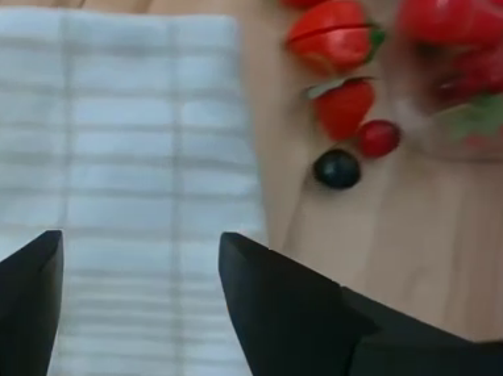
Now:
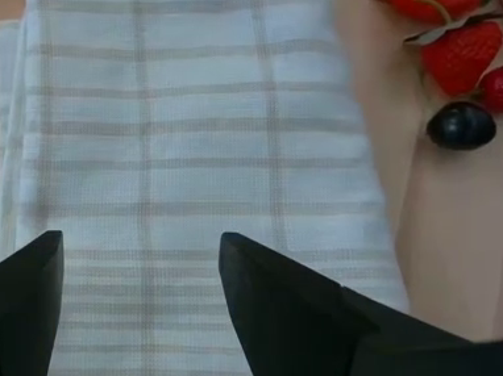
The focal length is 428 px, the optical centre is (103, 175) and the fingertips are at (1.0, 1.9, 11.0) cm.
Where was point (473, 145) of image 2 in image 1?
[343, 187]
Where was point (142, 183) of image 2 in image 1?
[62, 209]
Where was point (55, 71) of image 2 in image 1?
out of view
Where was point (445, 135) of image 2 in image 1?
[324, 176]
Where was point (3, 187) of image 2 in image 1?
out of view
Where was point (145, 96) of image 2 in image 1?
[70, 130]
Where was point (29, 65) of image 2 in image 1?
out of view
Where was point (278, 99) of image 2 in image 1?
[184, 140]
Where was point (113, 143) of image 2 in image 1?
[38, 172]
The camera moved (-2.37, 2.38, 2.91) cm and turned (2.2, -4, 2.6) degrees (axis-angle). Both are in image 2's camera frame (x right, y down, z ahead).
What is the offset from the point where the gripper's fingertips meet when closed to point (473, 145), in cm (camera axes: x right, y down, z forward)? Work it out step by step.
Match in image 1: (343, 187)
Lens distortion: small
Without the rotation = (343, 187) rotated by (-2.2, 4, -2.6) degrees = (385, 192)
Parallax in x = 385 - 473 = -88 px
Pixels from centre = 385 - 103 = 282 px
Depth = (focal length × move right - pixels from centre × move ahead) / parallax = (428 × (-2.37) - 282 × 2.91) / (-88) = (-1014.36 - 820.62) / (-88) = -1834.98 / (-88) = 20.9 cm
Right of the camera ≈ 18.3 cm
Down from the camera ≈ -1.5 cm
From the fingertips = (right, down, depth) - fingertips = (18.3, -1.5, 20.9) - (1.0, 1.9, 11.0) = (17.3, -3.4, 9.9) cm
Between the fingers? no
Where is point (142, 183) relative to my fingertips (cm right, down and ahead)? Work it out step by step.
Match in image 1: (62, 209)
Lens distortion: small
Without the rotation = (62, 209) rotated by (-2.2, 4, -2.6) degrees = (94, 227)
Parallax in x = 94 - 142 = -48 px
Pixels from centre = 94 - 103 = -9 px
Depth = (focal length × move right - pixels from centre × move ahead) / parallax = (428 × (-2.37) - (-9) × 2.91) / (-48) = (-1014.36 - (-26.19)) / (-48) = -988.17 / (-48) = 20.6 cm
Right of the camera = (x - centre x) × depth / focal length = (142 - 103) × 20.6 / 428 = 1.9 cm
Down from the camera = (y - centre y) × depth / focal length = (183 - 175) × 20.6 / 428 = 0.4 cm
From the fingertips = (right, down, depth) - fingertips = (1.9, 0.4, 20.6) - (1.0, 1.9, 11.0) = (0.9, -1.5, 9.6) cm
Between the fingers? no
